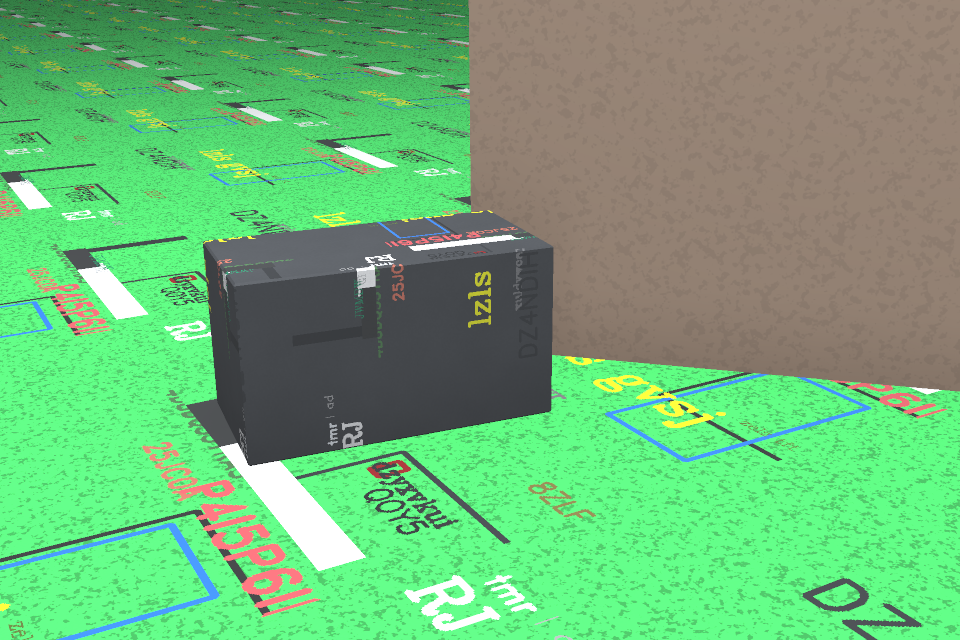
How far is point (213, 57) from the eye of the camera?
1741mm

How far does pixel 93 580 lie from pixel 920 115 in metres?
0.354

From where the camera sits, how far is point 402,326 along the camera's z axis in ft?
1.407

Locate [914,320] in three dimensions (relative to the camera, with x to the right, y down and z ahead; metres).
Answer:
(0.185, 0.000, 0.480)

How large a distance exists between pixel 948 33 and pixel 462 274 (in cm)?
21.2

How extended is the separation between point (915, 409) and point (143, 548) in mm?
309

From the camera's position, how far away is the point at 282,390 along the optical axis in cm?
41.8

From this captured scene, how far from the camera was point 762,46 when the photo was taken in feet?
1.512

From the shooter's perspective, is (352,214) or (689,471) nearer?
(689,471)

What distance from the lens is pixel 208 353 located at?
0.535 m

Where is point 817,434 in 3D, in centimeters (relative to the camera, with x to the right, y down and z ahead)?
(13.3, 4.5, 44.5)

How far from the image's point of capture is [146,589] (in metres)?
0.345

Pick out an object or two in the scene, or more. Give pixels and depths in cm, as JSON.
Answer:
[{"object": "box", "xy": [378, 331], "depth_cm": 42.6}]

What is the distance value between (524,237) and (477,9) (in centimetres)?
10.7

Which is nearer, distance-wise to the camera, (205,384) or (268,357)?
(268,357)

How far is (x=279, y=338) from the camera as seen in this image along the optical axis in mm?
411

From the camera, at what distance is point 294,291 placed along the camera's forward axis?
1.338 feet

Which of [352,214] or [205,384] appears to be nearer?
[205,384]
